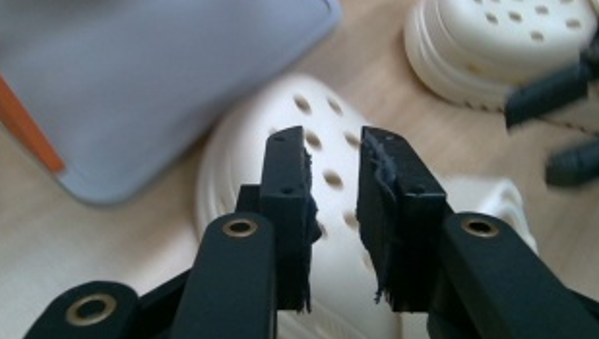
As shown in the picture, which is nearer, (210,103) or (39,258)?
(39,258)

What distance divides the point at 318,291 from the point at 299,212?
0.115 meters

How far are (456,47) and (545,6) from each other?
7.7 centimetres

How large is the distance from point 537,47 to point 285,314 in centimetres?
25.3

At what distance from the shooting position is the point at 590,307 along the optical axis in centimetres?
6.8

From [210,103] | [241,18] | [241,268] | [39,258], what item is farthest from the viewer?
[241,18]

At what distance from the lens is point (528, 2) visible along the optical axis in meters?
0.310

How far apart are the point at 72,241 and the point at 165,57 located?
125mm

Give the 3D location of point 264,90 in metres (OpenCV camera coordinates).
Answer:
(-0.018, -0.041, 0.216)

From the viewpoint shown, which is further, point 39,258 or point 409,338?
point 39,258

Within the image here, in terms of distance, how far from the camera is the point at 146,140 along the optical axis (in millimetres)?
239

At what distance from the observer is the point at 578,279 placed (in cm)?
30.0

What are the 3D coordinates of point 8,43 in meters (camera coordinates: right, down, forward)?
(-0.171, -0.074, 0.239)

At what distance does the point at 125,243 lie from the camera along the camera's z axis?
0.720 feet

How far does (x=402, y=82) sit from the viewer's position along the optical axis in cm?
33.3

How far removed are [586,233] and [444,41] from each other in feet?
0.593

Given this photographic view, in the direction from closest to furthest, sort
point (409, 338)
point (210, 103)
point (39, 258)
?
point (409, 338) < point (39, 258) < point (210, 103)

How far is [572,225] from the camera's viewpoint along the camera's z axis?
32.1 centimetres

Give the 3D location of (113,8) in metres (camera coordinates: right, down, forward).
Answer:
(-0.123, -0.106, 0.271)

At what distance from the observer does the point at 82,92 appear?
9.40 inches

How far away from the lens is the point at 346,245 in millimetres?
185

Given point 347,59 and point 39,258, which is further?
point 347,59

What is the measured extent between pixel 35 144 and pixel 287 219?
18.4 centimetres
